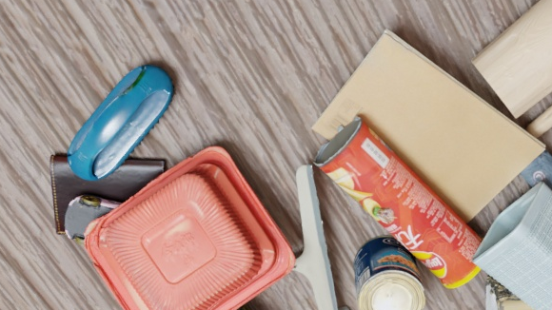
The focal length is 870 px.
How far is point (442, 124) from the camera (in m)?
0.939
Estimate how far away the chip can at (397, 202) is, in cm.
96.1
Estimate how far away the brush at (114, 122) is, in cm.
90.6
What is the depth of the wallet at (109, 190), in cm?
97.2
